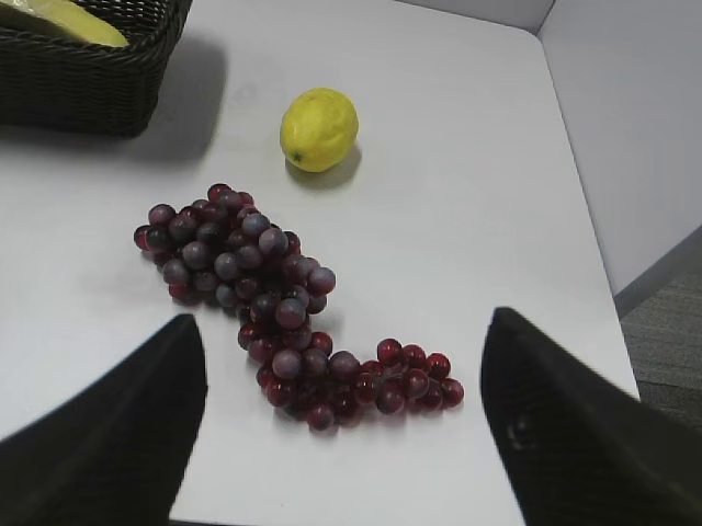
In order to align with the lemon at pixel column 320, row 130, should the arm translate left or right?
Answer: left
Please find the distance between the basket at pixel column 81, row 77 and the gripper's fingertips. Roughly is fine. Write numbers in words.
Answer: thirty-three centimetres
What is the remaining forward travel for the fingers to reach the grapes at pixel column 274, row 301? Roughly is fine. Write numbers in words.
Answer: seventeen centimetres
How much farther forward along the gripper's pointing direction is the lemon at pixel column 320, row 130 than the fingertips? Roughly is fine. Write numbers in words.
Answer: thirty centimetres
What is the lateral distance, with direction, from the gripper tips to the grapes at pixel column 274, row 301? Roughly is fine. Write numbers in words.
Answer: left four centimetres
